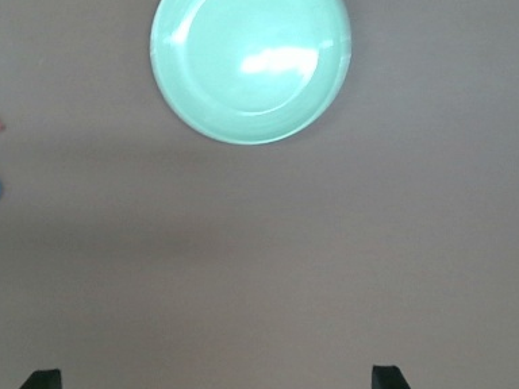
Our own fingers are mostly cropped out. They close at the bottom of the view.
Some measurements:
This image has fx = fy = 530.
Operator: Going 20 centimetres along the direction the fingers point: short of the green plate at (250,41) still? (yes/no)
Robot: Yes.
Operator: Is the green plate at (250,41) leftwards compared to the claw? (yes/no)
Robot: No.
